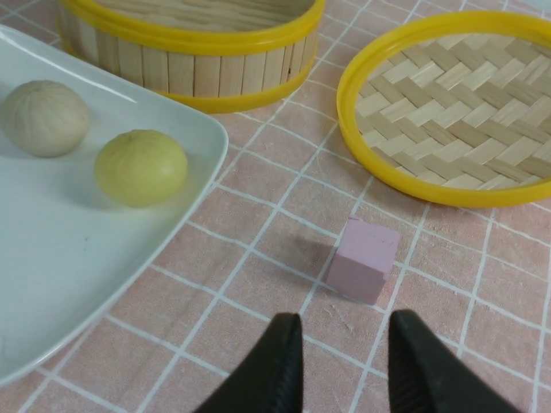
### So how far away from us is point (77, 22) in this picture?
Depth: 40.5 centimetres.

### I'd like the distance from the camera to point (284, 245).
Close to 34.4 centimetres.

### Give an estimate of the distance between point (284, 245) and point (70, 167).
About 15.1 centimetres, straight-line.

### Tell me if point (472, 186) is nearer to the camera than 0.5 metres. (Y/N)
Y

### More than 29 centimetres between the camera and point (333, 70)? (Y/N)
Y

